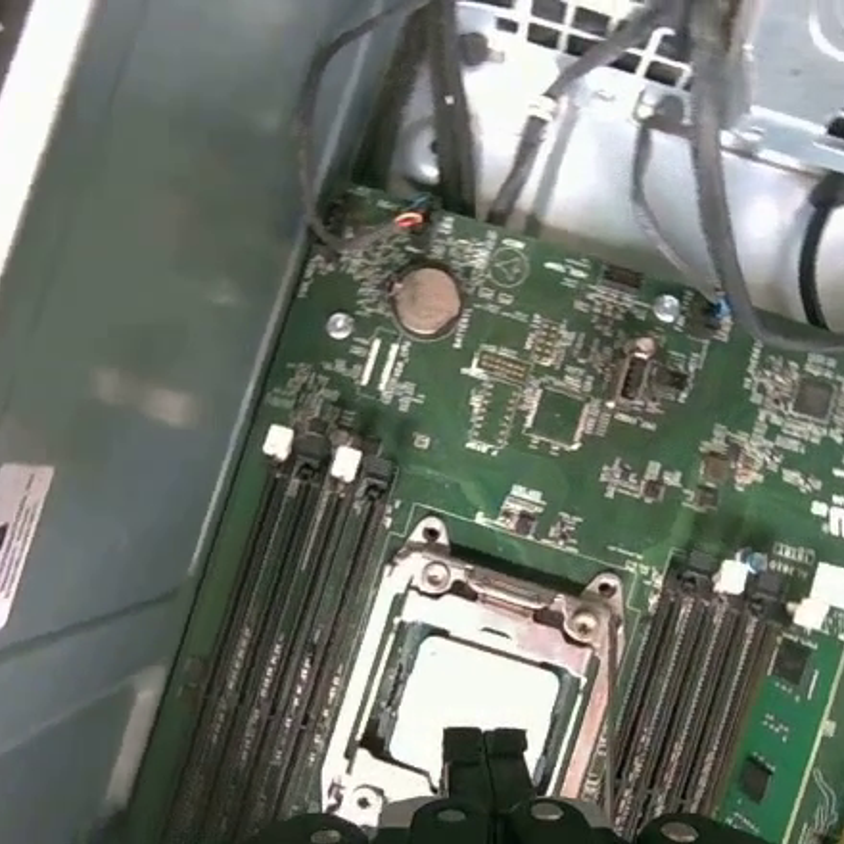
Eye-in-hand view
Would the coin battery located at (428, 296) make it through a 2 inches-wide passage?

yes

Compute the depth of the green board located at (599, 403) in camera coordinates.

The depth is 9.2 inches.

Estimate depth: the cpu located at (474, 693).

That's 8.8 inches.

